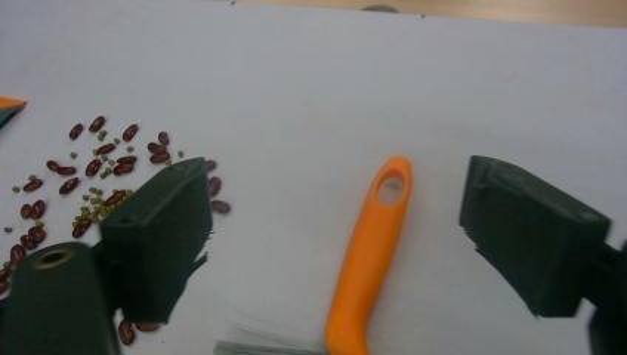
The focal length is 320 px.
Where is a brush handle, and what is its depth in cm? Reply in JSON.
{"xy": [379, 221], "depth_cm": 17.9}
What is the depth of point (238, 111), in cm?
26.2
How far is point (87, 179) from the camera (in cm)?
25.2
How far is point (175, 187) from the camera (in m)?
0.08
